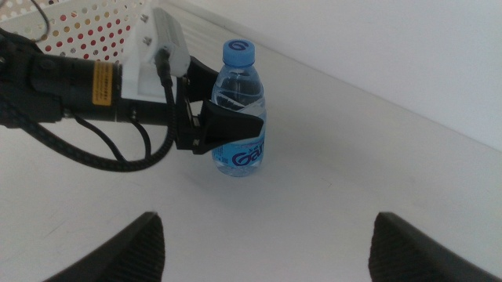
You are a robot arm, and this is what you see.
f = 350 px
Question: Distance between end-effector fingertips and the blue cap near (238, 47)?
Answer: 25.4 centimetres

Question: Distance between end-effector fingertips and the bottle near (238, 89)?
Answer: 25.2 centimetres

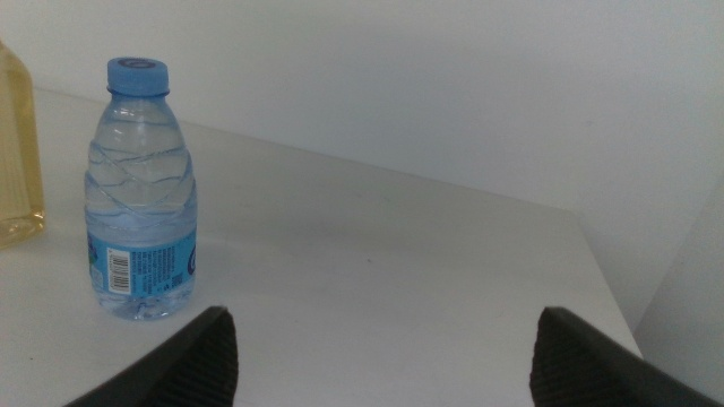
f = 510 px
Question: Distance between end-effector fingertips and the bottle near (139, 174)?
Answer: 23.4 centimetres

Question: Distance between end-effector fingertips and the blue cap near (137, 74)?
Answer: 23.3 centimetres

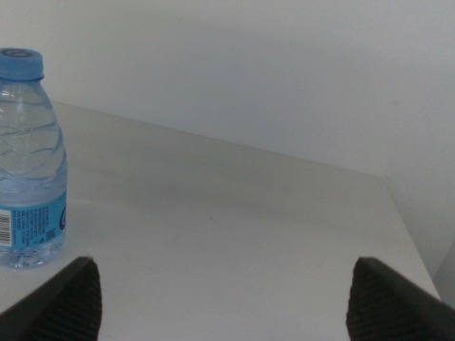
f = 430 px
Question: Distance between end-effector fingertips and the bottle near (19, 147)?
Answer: 23.4 centimetres

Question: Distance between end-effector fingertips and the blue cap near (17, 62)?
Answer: 23.4 centimetres

